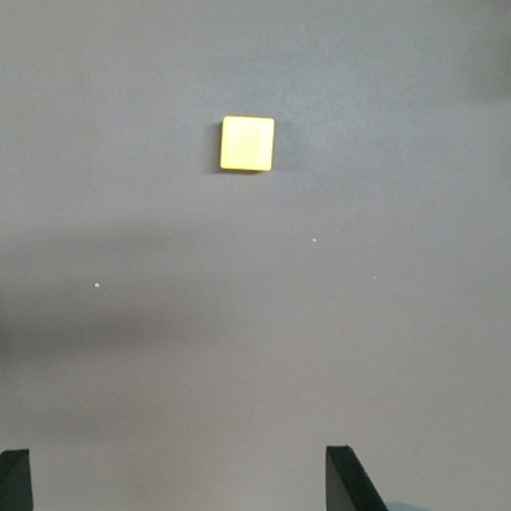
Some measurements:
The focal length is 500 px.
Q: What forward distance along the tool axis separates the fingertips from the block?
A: About 34.4cm, forward only.
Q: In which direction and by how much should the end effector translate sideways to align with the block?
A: Looks like 5.1cm right.
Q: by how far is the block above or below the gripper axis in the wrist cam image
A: 14.7cm up in the tool frame.
